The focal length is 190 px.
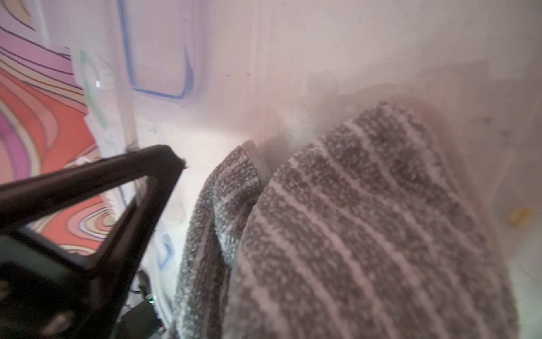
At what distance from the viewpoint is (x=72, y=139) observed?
46.3 cm

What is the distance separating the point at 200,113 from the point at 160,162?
85 millimetres

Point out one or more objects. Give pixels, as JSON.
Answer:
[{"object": "grey striped cloth", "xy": [366, 228]}]

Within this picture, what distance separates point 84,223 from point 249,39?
63.7cm

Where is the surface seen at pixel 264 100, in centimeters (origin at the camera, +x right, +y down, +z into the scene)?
(0.2, -4.2, 12.5)

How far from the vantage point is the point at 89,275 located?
0.080m

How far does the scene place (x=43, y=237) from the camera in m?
0.074

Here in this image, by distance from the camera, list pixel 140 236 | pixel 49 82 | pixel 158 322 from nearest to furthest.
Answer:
pixel 140 236, pixel 158 322, pixel 49 82

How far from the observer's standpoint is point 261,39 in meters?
0.117

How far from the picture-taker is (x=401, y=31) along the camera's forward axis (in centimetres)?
7.5

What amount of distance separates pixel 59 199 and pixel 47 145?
55.4 cm

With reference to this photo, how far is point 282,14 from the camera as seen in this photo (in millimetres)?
104

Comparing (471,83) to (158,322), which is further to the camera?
(158,322)

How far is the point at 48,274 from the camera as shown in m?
0.071

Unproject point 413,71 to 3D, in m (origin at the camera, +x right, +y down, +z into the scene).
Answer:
(0.060, -0.036, 0.075)

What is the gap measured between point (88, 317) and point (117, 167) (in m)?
0.057

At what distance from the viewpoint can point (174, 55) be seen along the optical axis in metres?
0.181

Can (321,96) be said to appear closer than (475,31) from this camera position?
No
